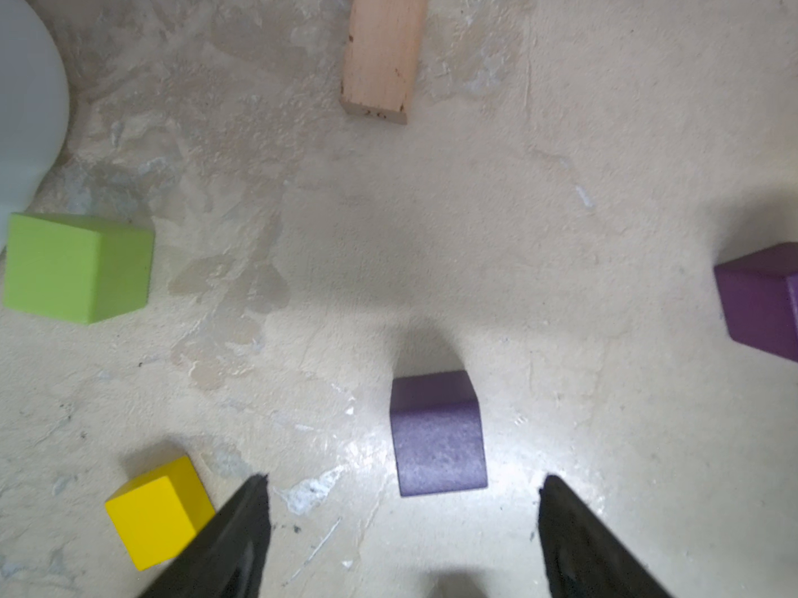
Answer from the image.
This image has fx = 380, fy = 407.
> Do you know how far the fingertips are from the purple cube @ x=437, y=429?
Roughly 3.2 cm.
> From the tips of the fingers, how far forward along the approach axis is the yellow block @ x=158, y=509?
That'd be 3.1 cm.
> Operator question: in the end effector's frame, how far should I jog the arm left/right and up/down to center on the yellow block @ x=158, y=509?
Shift 9.7 cm to the left and 5.4 cm down.
